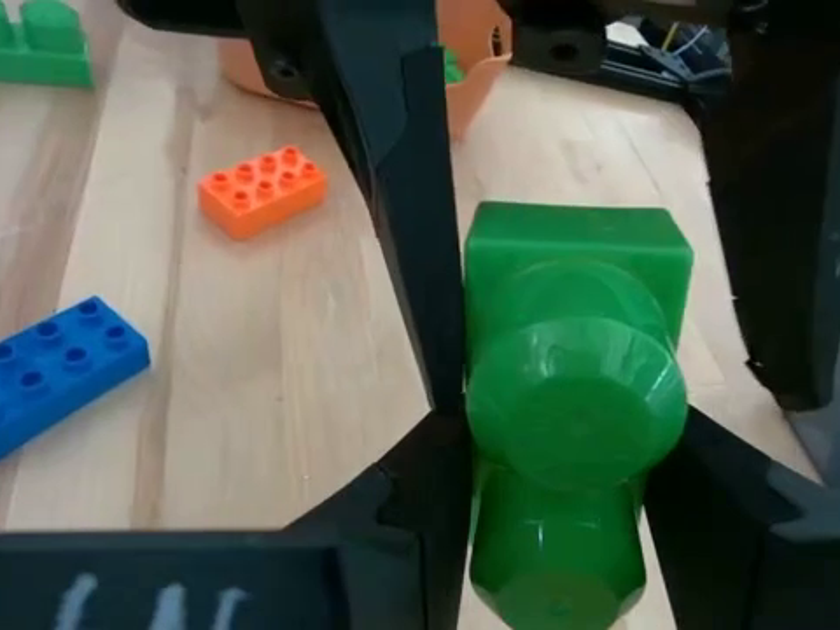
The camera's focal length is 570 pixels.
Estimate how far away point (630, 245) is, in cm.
7.9
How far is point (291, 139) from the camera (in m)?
0.374
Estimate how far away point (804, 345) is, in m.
0.094
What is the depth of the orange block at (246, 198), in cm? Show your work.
Actual size ≈ 6.8 cm
Endpoints: (204, 214), (321, 171)
Apparent size = √((321 − 204)² + (214 − 171)²) = 125 px
Distance = focal length × actual size / apparent size = 570 × 6.8 / 125 = 31.0 cm
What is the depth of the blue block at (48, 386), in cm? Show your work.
Actual size ≈ 3.5 cm
Endpoints: (16, 335), (66, 415)
Apparent size = √((66 − 16)² + (415 − 335)²) = 94 px
Distance = focal length × actual size / apparent size = 570 × 3.5 / 94 = 21.2 cm
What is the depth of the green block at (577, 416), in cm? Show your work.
Actual size ≈ 2.7 cm
Endpoints: (469, 416), (685, 416)
Apparent size = 685 − 469 = 216 px
Distance = focal length × actual size / apparent size = 570 × 2.7 / 216 = 7.1 cm
